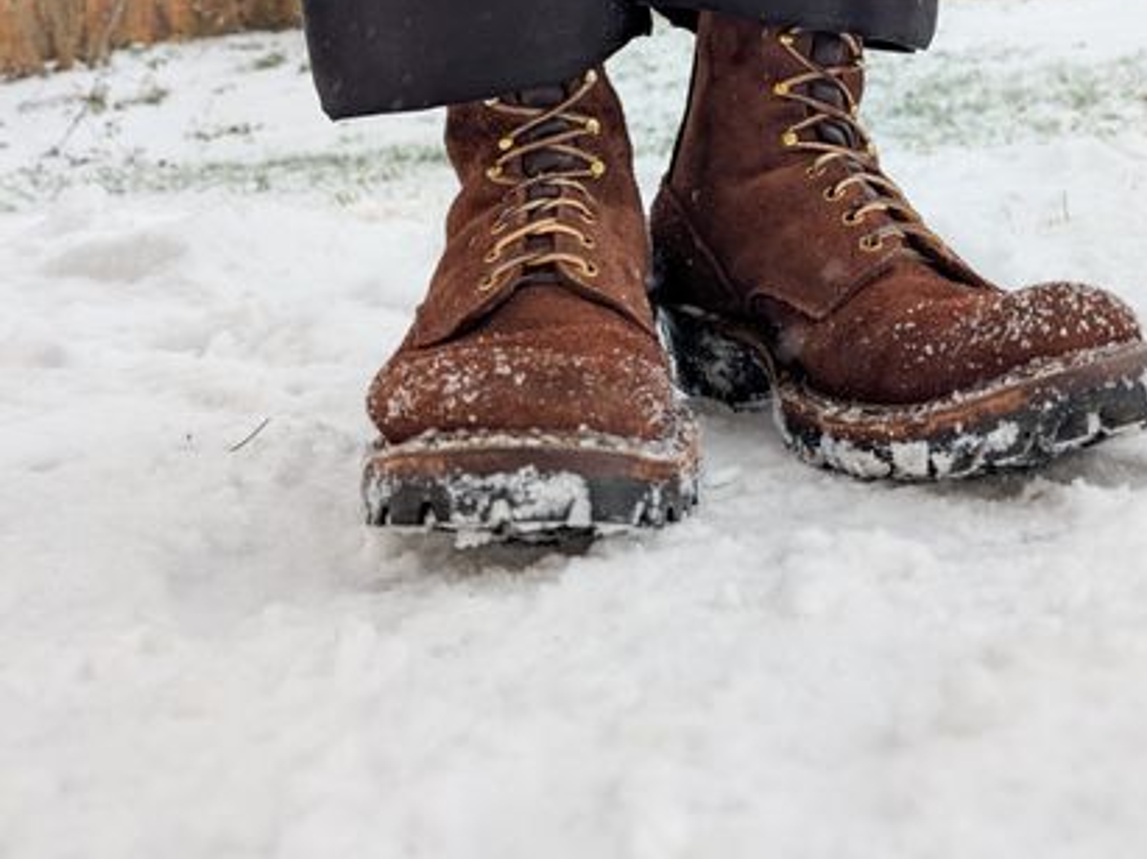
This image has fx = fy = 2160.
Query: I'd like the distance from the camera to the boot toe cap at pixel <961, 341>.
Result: 85.8cm, roughly.
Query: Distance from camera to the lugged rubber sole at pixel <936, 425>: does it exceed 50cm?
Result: yep
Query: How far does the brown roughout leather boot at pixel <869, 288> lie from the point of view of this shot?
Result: Somewhere near 91.3cm.
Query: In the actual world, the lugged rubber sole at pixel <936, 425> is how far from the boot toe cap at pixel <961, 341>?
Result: The distance is about 3.7cm.
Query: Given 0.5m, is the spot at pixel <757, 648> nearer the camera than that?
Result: nope
